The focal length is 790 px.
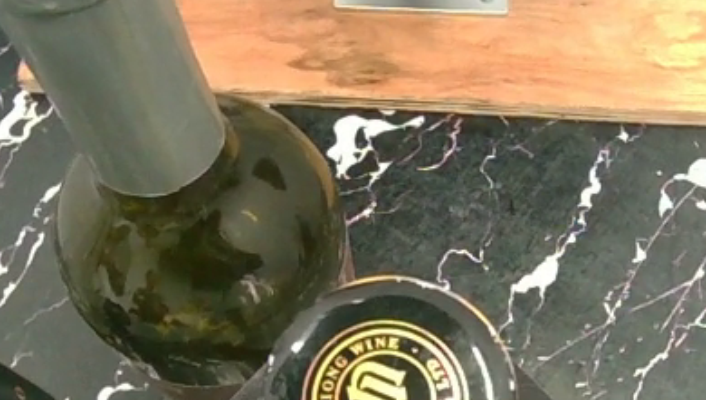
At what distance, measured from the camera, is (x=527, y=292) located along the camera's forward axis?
15.10 inches

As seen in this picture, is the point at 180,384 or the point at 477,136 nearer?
the point at 180,384

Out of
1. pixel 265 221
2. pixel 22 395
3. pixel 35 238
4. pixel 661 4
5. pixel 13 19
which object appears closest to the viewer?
pixel 13 19

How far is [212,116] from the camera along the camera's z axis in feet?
0.53

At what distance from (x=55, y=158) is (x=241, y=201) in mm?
296

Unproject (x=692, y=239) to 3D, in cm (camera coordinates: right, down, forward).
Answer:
(17.5, 2.0, 39.2)

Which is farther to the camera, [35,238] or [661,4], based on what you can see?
[661,4]

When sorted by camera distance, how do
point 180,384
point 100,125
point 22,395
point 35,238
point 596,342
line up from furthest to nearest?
point 35,238
point 596,342
point 22,395
point 180,384
point 100,125

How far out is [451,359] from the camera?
9.4cm

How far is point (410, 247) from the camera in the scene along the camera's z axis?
1.312 feet

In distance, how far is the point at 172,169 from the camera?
15.8 cm

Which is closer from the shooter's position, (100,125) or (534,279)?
(100,125)

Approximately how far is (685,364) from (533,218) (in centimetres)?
10.4

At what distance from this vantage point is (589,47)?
44.1cm

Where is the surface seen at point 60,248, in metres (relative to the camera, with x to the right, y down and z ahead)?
(-0.072, 0.012, 0.198)

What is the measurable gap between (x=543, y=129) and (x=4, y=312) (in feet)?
0.97

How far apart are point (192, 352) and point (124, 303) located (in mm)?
20

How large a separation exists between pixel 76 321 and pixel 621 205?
283 mm

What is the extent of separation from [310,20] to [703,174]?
0.23 metres

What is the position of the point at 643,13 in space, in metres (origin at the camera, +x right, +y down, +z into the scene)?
(0.168, -0.107, 0.450)

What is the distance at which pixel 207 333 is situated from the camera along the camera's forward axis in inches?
7.52

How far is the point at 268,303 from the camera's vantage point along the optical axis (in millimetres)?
190

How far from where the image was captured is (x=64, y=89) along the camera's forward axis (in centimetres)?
13.8
